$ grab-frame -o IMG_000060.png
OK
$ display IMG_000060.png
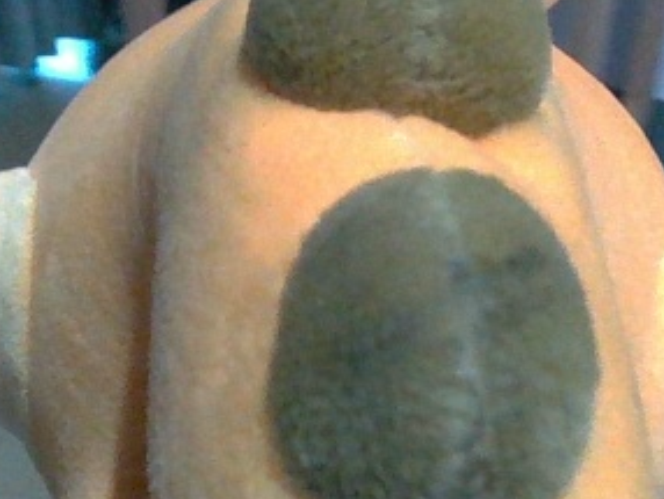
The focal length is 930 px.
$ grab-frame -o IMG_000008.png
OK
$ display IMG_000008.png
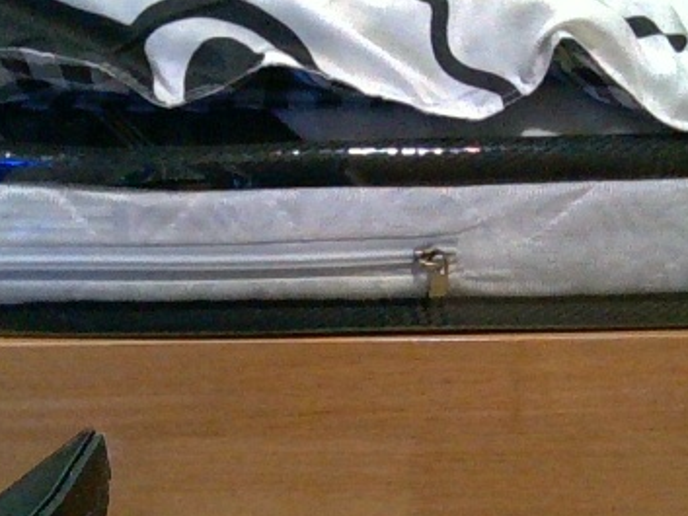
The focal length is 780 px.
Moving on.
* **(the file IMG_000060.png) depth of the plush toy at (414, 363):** 58 mm.
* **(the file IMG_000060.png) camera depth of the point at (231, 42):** 75 mm.
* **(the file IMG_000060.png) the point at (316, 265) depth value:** 63 mm.
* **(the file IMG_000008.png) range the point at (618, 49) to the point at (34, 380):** 262 mm.
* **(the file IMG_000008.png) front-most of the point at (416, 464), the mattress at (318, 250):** The mattress at (318, 250).
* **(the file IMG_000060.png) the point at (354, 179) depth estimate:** 65 mm.
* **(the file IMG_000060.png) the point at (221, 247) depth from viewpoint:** 68 mm.
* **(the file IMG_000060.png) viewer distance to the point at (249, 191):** 67 mm.
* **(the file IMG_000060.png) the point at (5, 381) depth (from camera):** 127 mm.
